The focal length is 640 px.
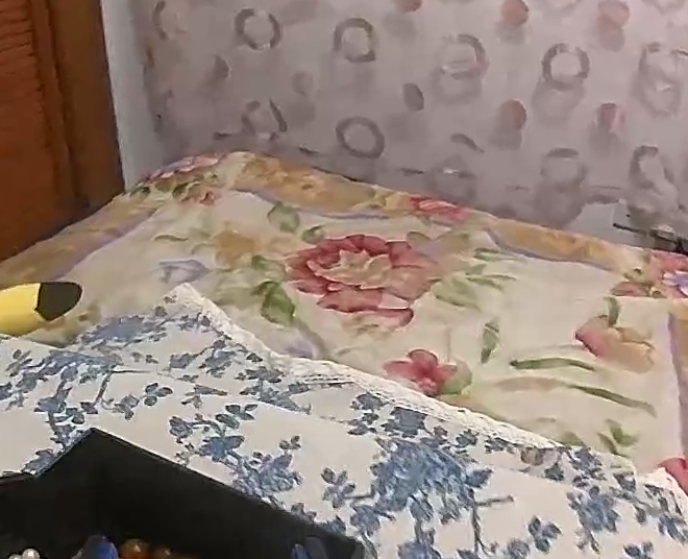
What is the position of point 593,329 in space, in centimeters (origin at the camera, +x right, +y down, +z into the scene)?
(41.5, 6.5, 100.5)

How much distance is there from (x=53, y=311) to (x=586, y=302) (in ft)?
2.799

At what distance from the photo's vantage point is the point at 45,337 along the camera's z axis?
0.716 m

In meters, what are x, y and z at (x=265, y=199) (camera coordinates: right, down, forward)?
(-0.160, -0.168, 1.337)

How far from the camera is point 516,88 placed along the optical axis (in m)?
1.881

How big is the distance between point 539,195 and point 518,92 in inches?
13.22

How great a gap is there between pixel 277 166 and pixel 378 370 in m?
0.720

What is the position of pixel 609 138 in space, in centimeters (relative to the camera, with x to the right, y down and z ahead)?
(83.3, -46.0, 185.3)

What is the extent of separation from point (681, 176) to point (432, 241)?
1.101m

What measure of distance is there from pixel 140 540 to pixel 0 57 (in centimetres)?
110.9

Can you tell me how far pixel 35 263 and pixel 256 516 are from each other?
3.051ft

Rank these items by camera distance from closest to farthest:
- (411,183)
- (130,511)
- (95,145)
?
(130,511)
(95,145)
(411,183)

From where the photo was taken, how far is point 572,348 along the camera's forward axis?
951 mm

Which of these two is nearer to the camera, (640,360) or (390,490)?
(390,490)

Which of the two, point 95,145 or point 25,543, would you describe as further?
point 95,145

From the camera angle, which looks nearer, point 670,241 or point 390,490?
point 390,490

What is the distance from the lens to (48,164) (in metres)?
1.238

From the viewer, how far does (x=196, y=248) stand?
1.133 meters

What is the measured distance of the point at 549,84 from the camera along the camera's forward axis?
1845 millimetres

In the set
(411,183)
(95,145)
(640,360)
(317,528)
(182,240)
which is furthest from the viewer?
(411,183)

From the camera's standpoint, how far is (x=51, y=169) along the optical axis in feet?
4.091

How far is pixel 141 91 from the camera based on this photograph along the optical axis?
221.1cm

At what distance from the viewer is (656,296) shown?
110.4cm
